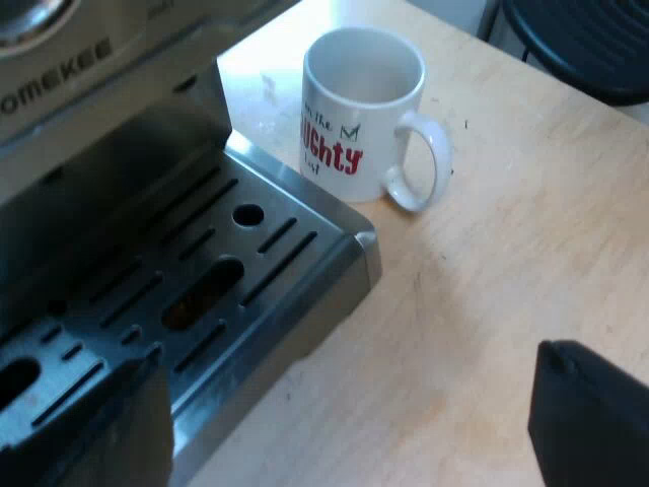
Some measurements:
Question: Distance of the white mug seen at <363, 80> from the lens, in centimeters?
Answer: Its depth is about 45.3 cm.

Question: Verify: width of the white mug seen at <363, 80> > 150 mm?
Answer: no

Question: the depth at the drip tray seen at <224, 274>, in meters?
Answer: Roughly 0.351 m from the viewpoint.

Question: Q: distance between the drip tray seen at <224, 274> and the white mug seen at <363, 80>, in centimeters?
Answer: 19.3 cm

